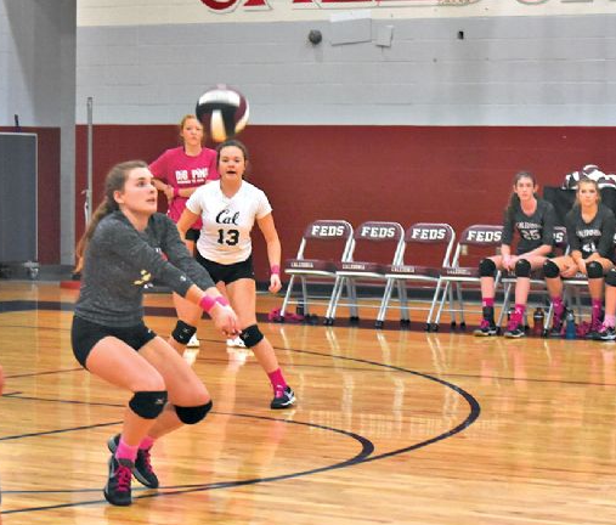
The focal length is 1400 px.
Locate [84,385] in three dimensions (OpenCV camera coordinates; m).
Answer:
(-1.58, 0.87, 9.89)

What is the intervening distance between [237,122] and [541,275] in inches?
129

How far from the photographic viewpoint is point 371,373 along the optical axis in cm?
1072

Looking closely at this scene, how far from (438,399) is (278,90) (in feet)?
26.5

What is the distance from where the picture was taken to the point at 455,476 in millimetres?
6857

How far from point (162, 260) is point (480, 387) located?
456cm

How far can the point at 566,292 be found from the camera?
45.8 ft

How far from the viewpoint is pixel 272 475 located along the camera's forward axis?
22.5 feet

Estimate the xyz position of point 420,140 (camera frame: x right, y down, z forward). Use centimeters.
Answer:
(132, -142, 1633)

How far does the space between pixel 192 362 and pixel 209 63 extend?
683cm

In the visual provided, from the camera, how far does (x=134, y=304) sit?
6244mm

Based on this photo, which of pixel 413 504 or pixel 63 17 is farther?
pixel 63 17

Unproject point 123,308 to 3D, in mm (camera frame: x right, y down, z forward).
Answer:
(-817, 202, 6201)

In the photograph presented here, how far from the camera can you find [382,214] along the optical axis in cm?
1652

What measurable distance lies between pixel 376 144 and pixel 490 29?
1.90m

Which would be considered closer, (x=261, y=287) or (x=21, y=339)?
(x=21, y=339)

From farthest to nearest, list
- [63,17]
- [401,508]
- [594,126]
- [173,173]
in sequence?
[63,17] > [594,126] > [173,173] > [401,508]

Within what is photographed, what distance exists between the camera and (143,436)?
6.20 metres

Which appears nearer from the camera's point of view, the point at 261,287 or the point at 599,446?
the point at 599,446

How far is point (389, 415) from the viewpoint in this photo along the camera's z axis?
28.8 feet

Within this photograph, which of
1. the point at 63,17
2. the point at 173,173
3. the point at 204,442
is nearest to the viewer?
the point at 204,442

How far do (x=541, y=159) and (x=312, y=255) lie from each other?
2960mm

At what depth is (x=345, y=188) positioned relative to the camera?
1673cm
